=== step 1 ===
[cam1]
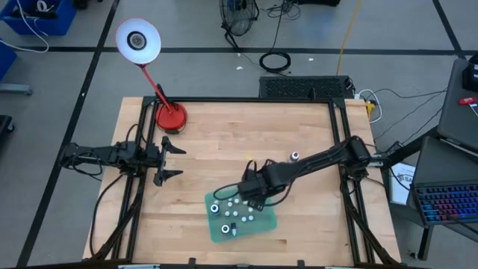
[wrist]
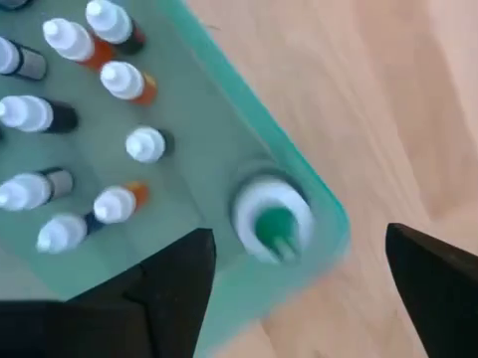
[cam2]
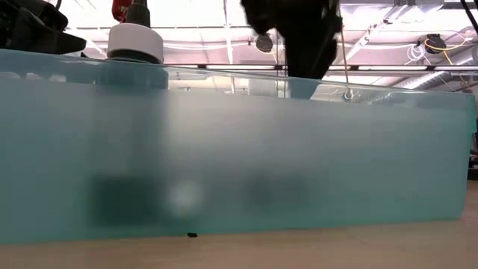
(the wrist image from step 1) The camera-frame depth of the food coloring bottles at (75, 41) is 6.3 inches.
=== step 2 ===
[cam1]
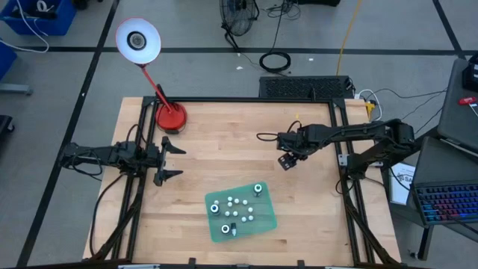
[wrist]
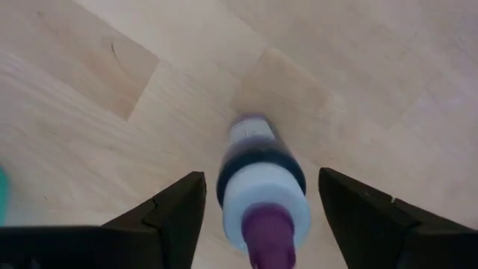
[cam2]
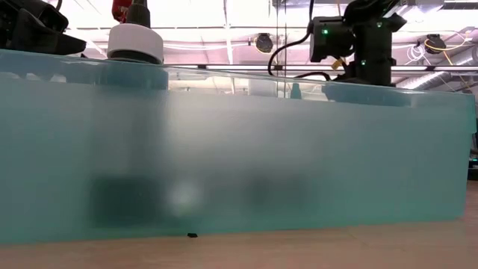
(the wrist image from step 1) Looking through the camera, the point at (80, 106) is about 7.9 inches away.
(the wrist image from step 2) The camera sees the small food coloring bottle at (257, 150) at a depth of 4.1 inches.
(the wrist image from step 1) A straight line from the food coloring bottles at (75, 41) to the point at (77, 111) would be 2.0 inches long.
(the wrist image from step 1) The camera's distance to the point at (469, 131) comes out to 8.3 inches.
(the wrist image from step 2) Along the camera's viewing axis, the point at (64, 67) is 6.1 inches out.
